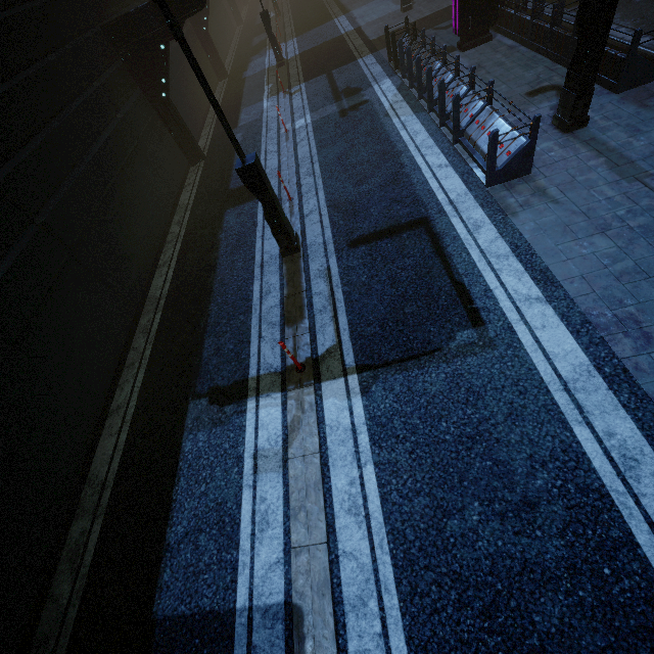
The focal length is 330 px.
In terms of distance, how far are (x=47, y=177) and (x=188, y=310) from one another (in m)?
4.21

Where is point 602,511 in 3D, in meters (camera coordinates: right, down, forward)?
(3.30, 2.21, 3.92)

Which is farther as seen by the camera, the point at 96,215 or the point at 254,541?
the point at 96,215

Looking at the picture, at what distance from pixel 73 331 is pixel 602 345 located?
10.1 m

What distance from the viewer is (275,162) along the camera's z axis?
484 inches

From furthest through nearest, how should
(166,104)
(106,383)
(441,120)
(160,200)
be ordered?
(166,104) → (160,200) → (441,120) → (106,383)

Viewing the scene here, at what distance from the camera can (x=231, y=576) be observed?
475 cm

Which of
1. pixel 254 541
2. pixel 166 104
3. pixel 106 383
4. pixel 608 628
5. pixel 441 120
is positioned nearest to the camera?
pixel 608 628

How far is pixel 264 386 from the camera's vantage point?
21.4 feet

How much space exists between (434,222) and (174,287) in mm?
7349

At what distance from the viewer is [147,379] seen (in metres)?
7.66

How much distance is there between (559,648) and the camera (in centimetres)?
342

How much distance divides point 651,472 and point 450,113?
390 inches

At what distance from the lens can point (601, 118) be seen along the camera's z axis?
8.02 m

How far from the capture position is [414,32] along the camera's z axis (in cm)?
1280

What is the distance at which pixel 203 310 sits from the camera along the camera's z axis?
8.50 meters

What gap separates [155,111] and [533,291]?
14852 mm

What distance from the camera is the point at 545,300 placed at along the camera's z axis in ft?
18.7

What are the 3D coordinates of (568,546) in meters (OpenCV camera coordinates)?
(2.84, 2.58, 3.84)

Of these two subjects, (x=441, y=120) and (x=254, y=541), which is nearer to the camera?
(x=254, y=541)

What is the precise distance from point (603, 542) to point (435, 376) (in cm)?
276

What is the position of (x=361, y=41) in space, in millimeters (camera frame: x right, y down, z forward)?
(1842, -15367, 17594)

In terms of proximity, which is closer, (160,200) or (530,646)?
(530,646)
